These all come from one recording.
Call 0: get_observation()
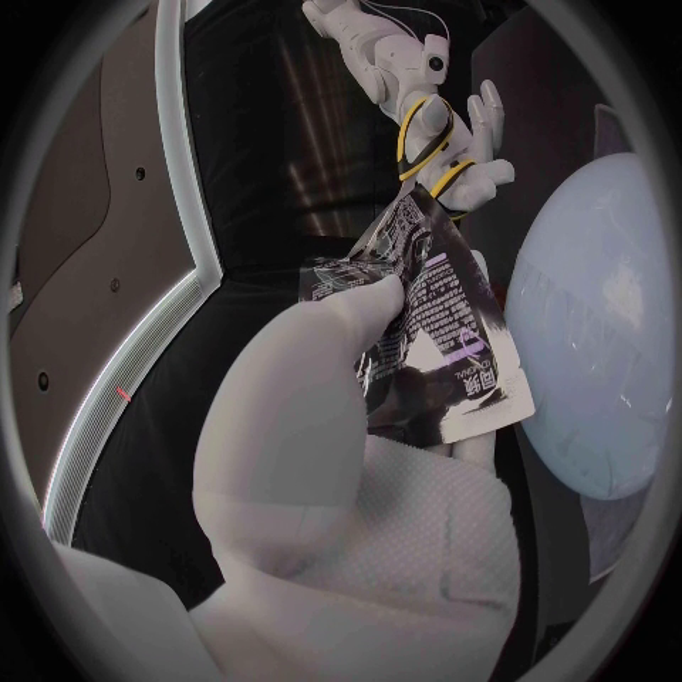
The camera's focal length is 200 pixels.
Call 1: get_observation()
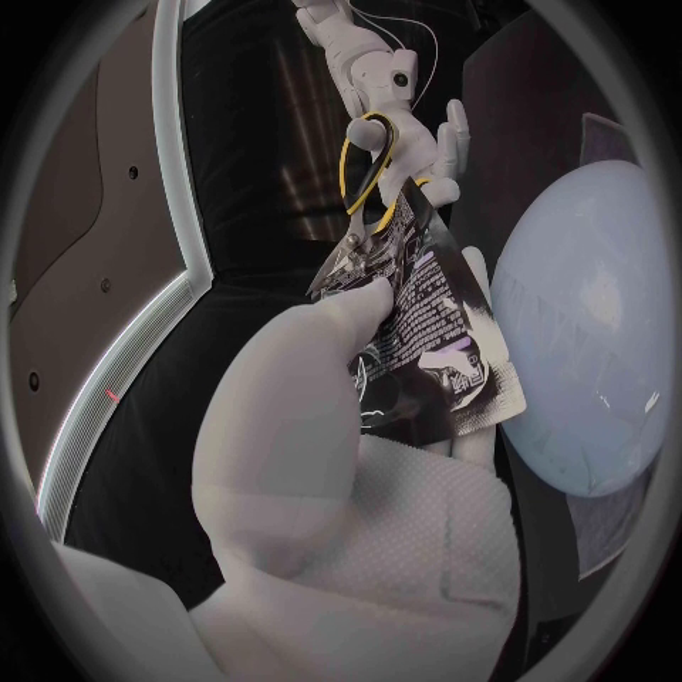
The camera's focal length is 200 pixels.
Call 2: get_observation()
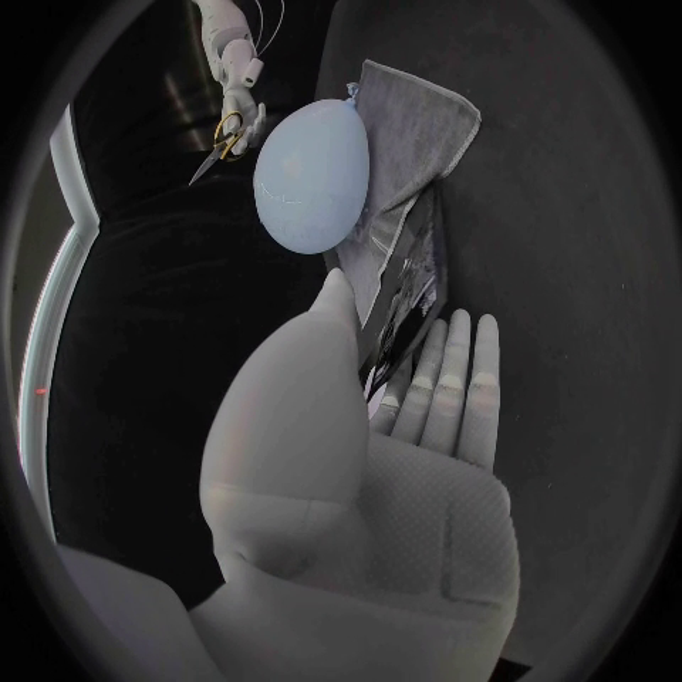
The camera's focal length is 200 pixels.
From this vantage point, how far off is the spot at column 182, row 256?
about 777 mm
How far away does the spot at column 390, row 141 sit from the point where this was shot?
about 197 mm
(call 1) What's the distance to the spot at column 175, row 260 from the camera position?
about 1004 mm
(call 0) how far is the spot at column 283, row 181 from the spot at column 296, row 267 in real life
about 491 mm
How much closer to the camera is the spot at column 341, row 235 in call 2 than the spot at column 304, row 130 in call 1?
548 mm
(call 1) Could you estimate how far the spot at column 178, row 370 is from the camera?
about 889 mm
